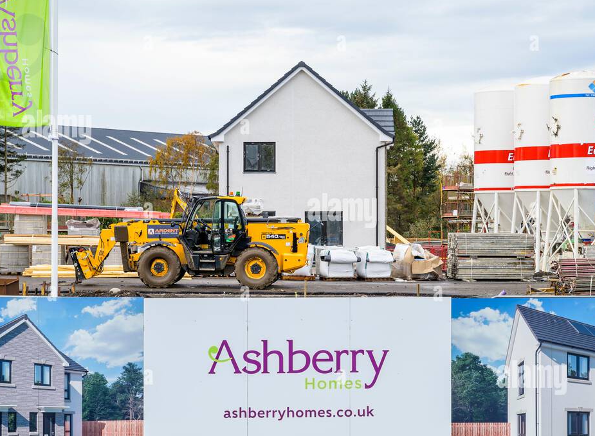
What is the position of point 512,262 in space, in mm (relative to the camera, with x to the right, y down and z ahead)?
(7871, 1619, 33410)

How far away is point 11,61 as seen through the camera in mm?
15421

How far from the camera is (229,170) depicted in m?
38.6

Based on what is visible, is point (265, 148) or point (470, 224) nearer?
point (265, 148)

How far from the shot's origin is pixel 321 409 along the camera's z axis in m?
12.1

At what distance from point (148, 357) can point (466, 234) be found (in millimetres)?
22970

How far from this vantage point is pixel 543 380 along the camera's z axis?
1190 centimetres

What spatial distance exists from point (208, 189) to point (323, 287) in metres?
38.7

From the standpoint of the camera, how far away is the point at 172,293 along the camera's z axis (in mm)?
24238

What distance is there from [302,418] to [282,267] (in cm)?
1458

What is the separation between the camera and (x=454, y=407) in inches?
474

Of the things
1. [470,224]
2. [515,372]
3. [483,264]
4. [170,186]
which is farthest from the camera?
[170,186]

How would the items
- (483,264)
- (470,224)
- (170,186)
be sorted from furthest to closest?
(170,186), (470,224), (483,264)

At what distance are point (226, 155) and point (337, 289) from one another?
14.0 meters

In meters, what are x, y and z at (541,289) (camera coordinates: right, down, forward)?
(7.74, 2.26, 28.89)

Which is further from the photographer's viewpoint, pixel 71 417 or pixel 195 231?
pixel 195 231

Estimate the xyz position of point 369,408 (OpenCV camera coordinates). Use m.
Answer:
(0.95, 2.51, 12.10)

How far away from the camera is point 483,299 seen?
40.0ft

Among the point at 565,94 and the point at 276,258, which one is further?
the point at 565,94

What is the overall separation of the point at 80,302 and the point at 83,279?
49.2ft

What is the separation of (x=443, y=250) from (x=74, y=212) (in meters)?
17.2

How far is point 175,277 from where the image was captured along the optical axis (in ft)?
84.8

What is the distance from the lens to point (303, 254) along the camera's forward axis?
2688 centimetres
